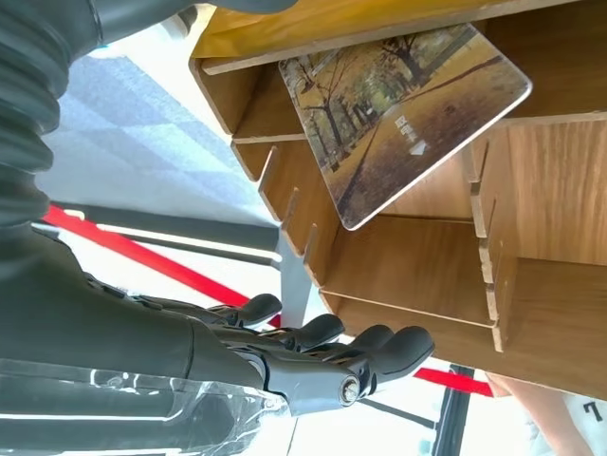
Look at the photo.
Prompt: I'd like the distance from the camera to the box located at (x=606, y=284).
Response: 17.7 cm

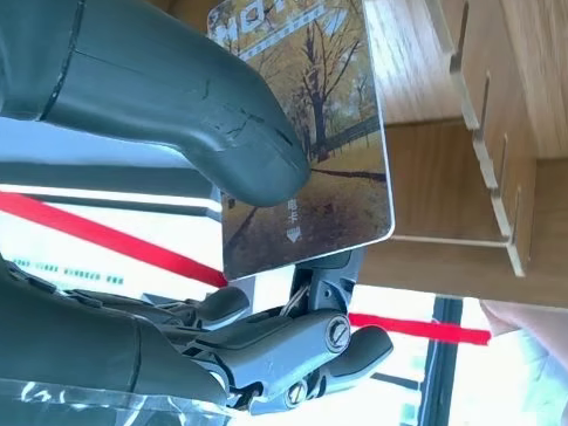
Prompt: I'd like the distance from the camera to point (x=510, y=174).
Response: 16.6 cm

